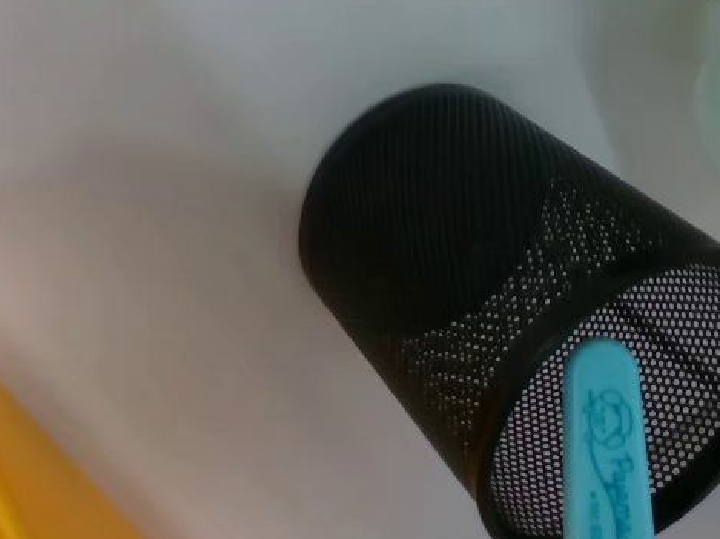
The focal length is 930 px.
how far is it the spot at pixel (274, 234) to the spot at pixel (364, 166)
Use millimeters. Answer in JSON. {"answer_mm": 35}
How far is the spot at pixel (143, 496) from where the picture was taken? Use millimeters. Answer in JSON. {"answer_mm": 283}
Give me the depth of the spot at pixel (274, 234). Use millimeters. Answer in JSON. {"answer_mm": 258}
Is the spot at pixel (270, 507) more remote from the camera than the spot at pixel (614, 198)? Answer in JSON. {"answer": true}
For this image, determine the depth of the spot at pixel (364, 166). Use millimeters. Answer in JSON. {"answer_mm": 241}
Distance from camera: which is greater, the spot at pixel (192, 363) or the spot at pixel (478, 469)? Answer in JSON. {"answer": "spot at pixel (192, 363)"}
